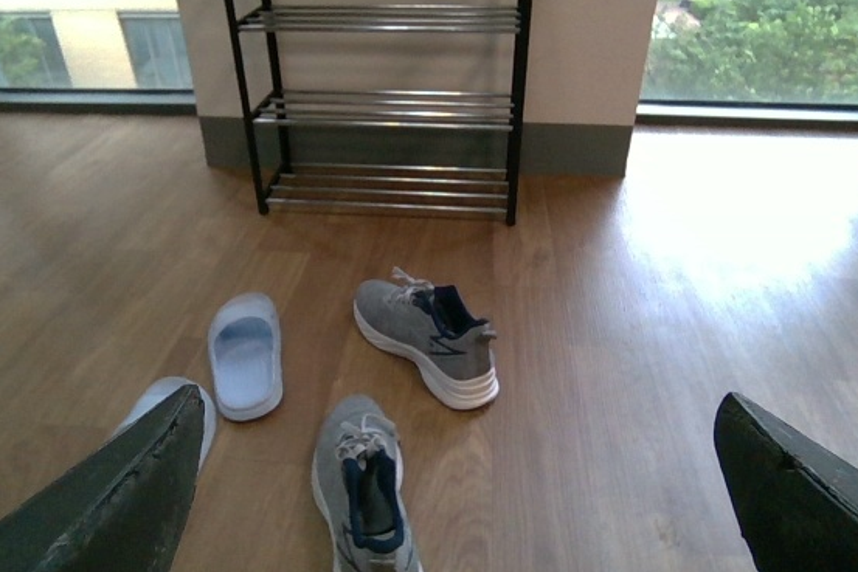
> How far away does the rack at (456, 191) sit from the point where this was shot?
approximately 130.2 cm
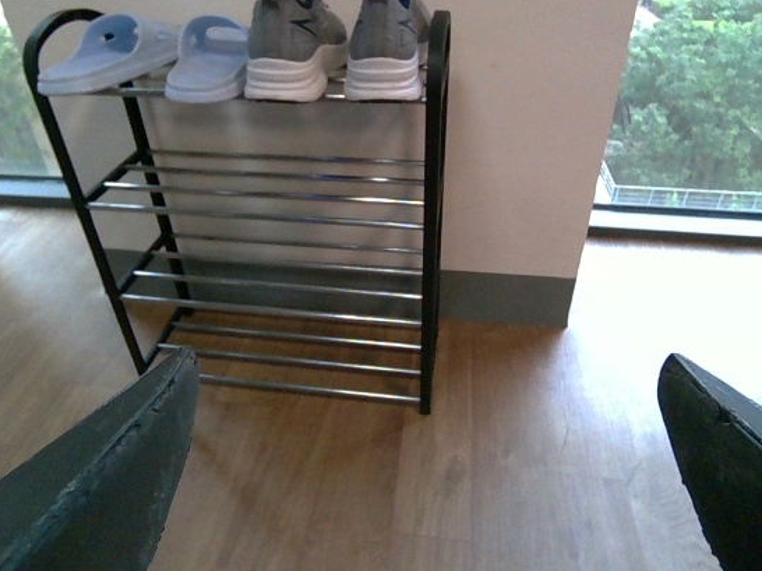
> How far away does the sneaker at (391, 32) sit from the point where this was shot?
approximately 57.9 cm
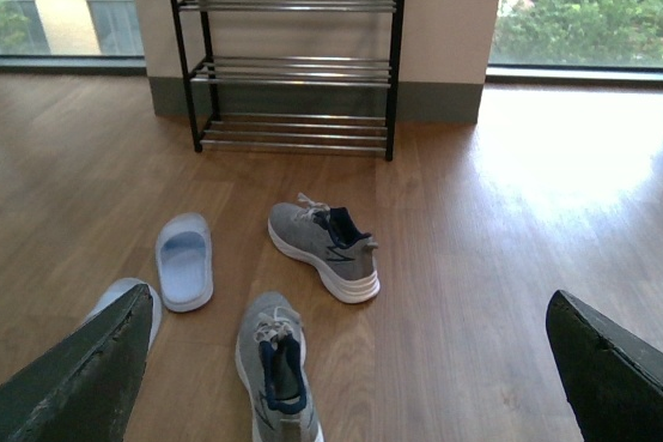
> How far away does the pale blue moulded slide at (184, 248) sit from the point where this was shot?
approximately 85.3 cm
